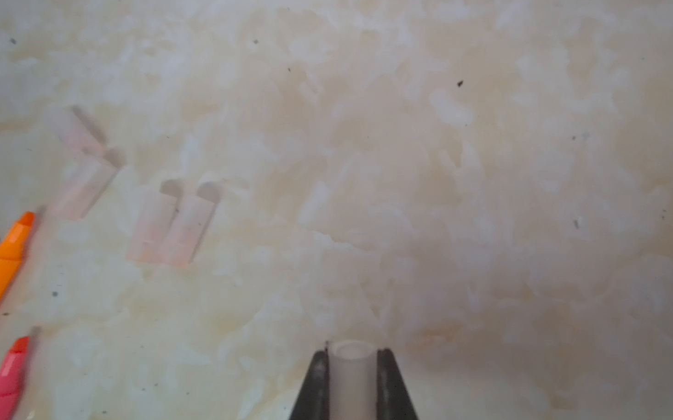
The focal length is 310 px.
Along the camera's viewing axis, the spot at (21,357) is 178 mm out.
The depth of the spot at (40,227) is 197 mm.
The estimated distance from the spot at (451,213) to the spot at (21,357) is 239 mm.
